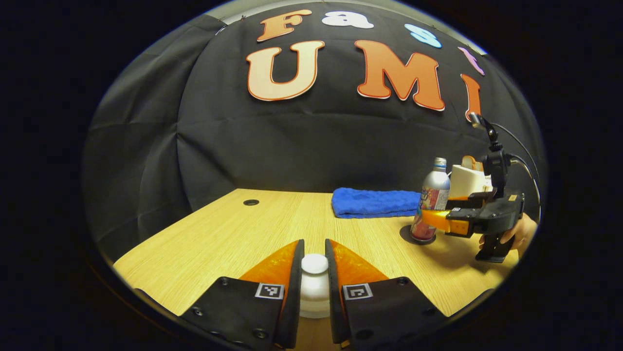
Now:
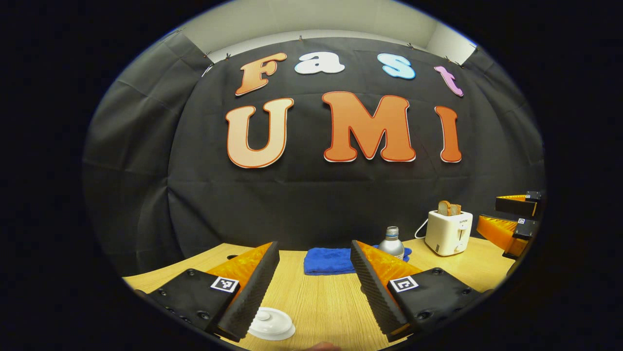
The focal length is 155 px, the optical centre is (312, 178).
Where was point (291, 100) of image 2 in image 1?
[321, 42]
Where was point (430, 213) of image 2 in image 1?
[454, 166]
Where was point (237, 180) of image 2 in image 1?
[257, 114]
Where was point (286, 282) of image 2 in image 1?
[318, 226]
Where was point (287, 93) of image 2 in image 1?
[316, 38]
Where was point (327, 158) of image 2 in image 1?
[360, 92]
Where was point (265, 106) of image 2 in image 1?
[293, 46]
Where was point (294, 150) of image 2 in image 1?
[325, 84]
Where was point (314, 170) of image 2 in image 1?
[345, 103]
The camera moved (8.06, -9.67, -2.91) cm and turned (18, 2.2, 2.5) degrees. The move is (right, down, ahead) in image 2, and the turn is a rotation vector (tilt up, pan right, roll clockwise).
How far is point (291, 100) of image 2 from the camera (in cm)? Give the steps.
Same point in image 1: (321, 42)
Lens distortion: too large to triangulate
Depth by eye ≈ 56.2 cm
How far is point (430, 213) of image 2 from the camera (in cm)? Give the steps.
Same point in image 1: (454, 166)
Lens distortion: too large to triangulate
Depth by eye ≈ 46.7 cm
